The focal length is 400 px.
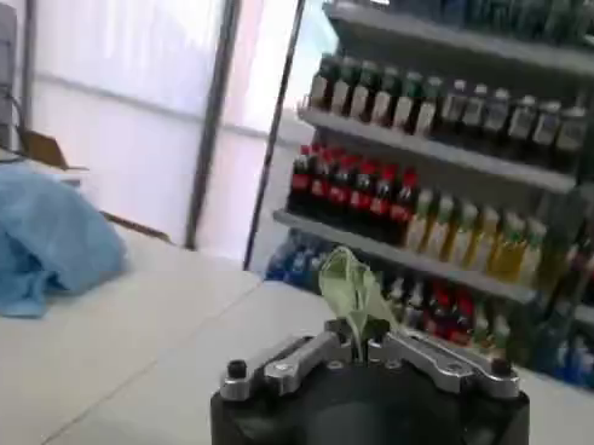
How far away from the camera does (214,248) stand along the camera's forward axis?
2.245 meters

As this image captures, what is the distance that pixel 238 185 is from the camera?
2150mm

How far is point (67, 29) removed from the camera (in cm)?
226.3

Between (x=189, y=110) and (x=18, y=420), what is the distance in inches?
78.02

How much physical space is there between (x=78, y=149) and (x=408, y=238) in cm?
198.6

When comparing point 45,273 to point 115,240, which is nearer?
point 45,273

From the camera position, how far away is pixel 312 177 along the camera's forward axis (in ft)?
4.500

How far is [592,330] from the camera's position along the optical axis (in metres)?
1.323

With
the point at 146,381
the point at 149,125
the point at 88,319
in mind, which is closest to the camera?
the point at 146,381

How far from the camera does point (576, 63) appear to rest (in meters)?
1.092

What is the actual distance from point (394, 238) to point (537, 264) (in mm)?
450

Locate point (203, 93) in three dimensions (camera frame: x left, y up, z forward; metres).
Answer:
(0.472, 0.662, 2.107)

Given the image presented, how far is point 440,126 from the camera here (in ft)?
4.151

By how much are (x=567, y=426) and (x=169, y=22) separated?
7.499ft

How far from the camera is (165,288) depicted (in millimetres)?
575

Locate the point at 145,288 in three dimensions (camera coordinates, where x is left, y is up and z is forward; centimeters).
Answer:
(20.5, -9.1, 56.5)

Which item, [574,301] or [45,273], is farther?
[574,301]

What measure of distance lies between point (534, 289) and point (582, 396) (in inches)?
29.20

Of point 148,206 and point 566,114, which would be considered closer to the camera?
point 566,114

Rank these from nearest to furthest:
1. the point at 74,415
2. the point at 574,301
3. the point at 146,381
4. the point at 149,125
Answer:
the point at 74,415 → the point at 146,381 → the point at 574,301 → the point at 149,125

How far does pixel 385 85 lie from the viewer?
4.243 ft

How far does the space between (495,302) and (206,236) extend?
150.2 centimetres

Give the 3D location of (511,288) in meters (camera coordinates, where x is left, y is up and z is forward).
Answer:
(-0.670, -0.206, 1.188)
